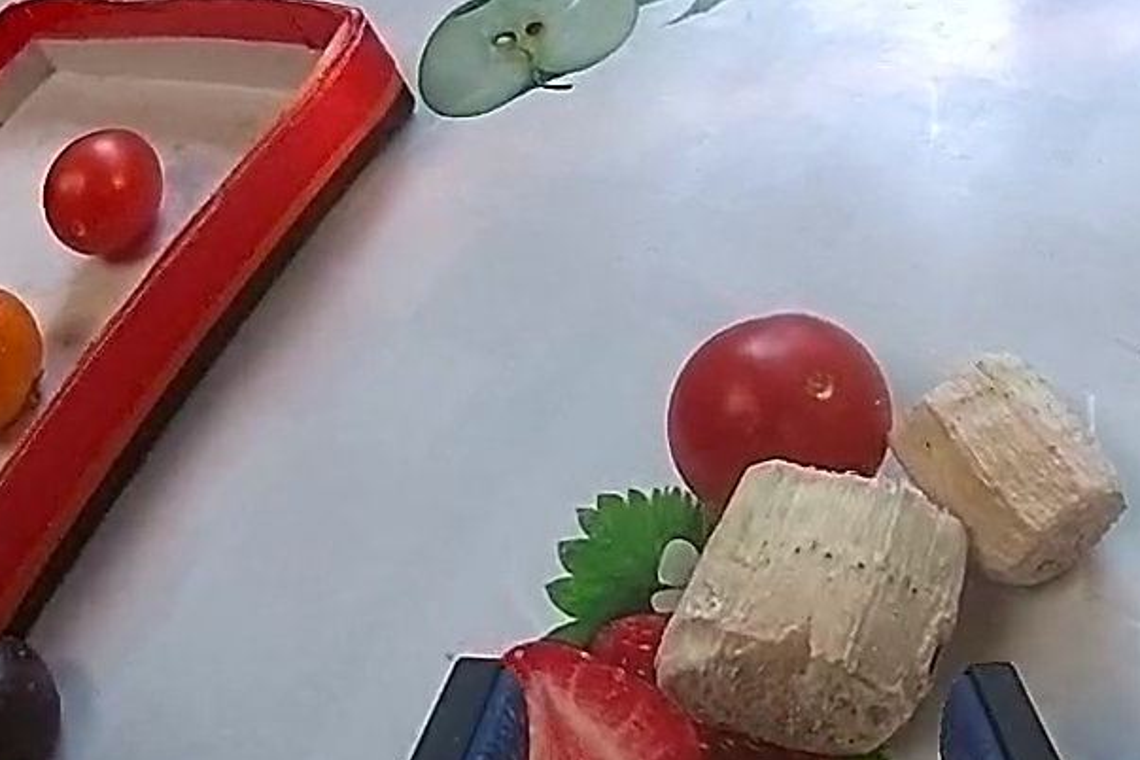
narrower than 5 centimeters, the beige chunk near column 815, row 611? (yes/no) yes
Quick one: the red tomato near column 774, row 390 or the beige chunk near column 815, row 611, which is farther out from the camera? the red tomato
